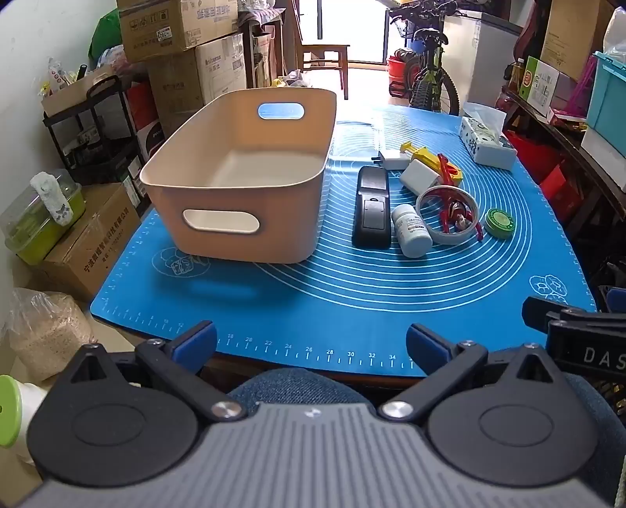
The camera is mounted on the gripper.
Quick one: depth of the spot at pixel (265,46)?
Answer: The camera is 1.389 meters from the spot at pixel (265,46).
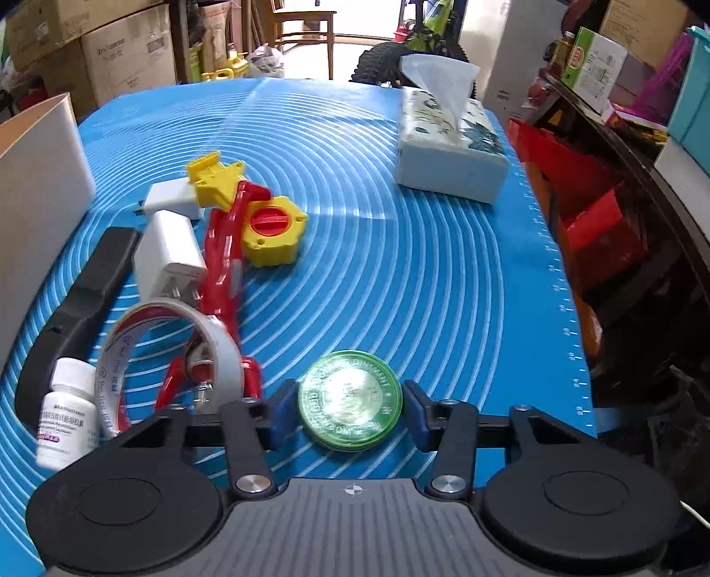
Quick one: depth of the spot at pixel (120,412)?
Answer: The camera is 0.141 meters from the spot at pixel (120,412).
